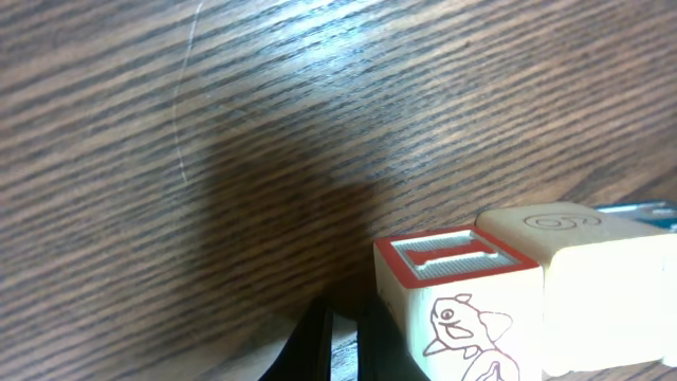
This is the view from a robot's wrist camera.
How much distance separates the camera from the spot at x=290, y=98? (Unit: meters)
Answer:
0.085 m
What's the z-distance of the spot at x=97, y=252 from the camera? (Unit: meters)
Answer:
0.086 m
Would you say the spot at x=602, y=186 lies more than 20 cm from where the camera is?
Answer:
No
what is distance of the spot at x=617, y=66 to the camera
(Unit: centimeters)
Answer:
9.4 cm
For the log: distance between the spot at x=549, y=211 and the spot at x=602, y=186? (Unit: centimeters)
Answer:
2.3 cm
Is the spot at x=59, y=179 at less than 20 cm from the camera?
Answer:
Yes
